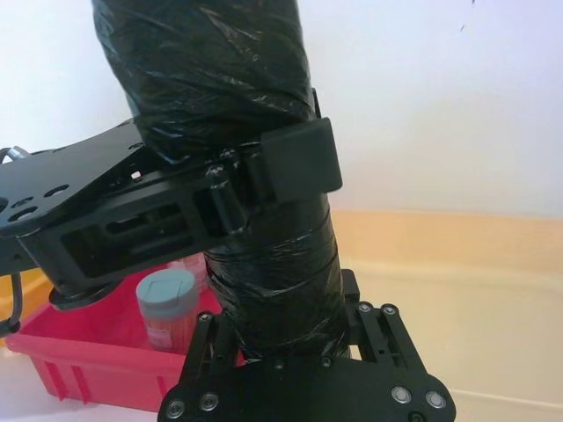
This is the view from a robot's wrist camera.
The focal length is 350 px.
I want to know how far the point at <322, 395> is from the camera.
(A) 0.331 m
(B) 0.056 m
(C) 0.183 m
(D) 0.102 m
D
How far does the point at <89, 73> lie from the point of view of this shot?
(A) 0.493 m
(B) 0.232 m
A
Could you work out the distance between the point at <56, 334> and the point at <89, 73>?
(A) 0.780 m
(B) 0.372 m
B
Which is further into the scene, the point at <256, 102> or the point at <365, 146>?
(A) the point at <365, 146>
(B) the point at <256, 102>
A
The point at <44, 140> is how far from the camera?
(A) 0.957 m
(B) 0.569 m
B
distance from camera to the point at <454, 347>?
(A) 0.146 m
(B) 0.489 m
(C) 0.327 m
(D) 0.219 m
C
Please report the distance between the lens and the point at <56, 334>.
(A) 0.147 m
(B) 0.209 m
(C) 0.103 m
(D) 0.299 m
D
